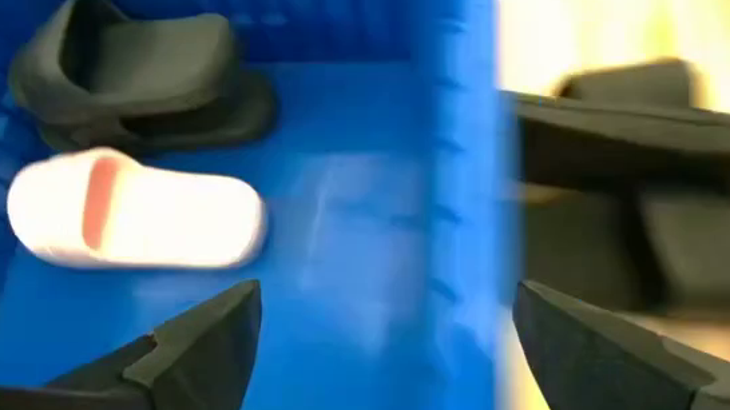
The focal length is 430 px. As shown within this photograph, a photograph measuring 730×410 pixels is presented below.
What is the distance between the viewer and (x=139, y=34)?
35.6 cm

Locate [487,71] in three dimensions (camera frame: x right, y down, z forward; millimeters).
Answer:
(55, -60, 200)

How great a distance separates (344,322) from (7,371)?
301mm

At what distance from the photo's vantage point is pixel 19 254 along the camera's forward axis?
395 mm

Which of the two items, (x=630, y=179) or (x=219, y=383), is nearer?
(x=219, y=383)

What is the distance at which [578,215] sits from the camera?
1.134ft

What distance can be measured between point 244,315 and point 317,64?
38.6cm

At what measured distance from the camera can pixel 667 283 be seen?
28.7 centimetres

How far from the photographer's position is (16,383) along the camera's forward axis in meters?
0.355

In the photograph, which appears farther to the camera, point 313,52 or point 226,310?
point 313,52

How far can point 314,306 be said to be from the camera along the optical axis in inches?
14.03

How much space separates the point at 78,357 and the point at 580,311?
0.414 m

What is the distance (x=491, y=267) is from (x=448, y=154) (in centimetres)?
5.5

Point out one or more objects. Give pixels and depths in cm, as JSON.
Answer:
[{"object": "black slide", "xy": [131, 66], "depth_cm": 34.4}, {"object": "pink slide", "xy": [131, 219], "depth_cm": 33.1}]

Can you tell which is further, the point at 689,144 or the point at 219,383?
the point at 689,144

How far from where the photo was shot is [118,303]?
0.371m

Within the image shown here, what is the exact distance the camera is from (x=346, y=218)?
1.251 feet

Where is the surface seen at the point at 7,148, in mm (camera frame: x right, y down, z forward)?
(-335, -53, 392)
